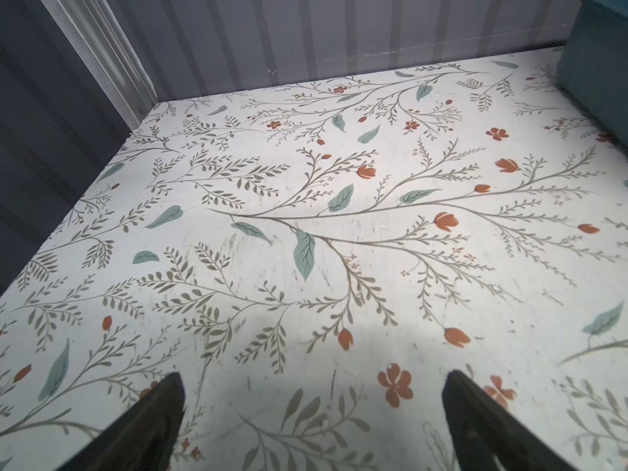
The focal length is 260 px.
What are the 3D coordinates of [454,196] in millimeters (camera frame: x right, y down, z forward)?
(101, -26, 191)

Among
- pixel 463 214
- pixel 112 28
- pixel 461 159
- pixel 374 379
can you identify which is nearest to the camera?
pixel 374 379

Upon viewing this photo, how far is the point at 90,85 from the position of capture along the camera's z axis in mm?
343

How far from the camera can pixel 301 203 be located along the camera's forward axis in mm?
211

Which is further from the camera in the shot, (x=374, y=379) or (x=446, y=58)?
(x=446, y=58)

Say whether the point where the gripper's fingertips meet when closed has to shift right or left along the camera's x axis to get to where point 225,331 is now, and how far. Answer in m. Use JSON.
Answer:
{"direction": "left", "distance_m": 0.052}

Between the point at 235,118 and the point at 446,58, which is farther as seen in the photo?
the point at 446,58

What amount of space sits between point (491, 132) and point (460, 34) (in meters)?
0.194

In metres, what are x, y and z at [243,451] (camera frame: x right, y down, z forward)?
(-0.032, 0.093, 0.121)

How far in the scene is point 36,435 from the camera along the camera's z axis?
0.138m

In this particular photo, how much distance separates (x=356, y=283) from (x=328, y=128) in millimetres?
168

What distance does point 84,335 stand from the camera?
0.170m

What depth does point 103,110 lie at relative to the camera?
35.8 centimetres

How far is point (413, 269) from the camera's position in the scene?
16.2cm

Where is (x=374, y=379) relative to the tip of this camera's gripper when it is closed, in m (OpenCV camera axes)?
(0.031, 0.015, 0.037)

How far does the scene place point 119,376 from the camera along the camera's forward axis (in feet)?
0.494

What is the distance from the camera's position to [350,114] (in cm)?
27.8

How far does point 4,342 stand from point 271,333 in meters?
0.184

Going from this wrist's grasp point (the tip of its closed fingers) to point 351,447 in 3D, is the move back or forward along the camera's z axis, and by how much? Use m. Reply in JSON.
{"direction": "forward", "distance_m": 0.023}

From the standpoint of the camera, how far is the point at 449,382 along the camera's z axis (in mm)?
92

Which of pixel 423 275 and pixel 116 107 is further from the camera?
pixel 116 107

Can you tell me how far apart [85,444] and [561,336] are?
0.242 m

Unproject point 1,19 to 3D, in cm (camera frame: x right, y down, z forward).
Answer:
(-30.4, -19.7, 25.7)

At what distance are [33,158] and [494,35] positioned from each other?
1.795 ft

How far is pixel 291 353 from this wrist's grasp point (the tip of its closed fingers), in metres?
0.052

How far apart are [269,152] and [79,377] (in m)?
0.209

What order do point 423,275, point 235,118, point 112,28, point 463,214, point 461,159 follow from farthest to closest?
point 112,28, point 235,118, point 461,159, point 463,214, point 423,275
